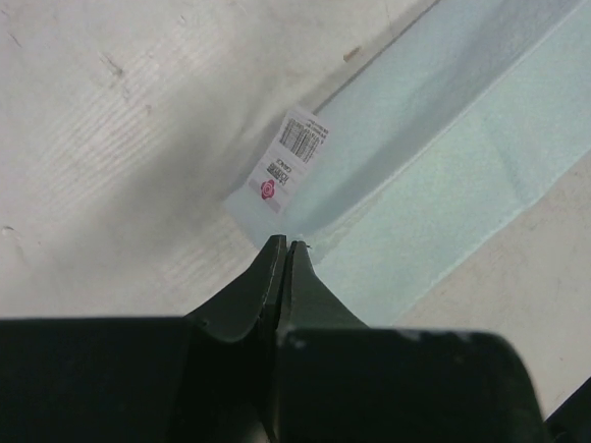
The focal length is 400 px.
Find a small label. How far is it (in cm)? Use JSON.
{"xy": [287, 160], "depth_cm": 21.6}
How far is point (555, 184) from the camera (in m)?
0.286
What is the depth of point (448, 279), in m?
0.279
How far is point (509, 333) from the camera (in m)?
0.307
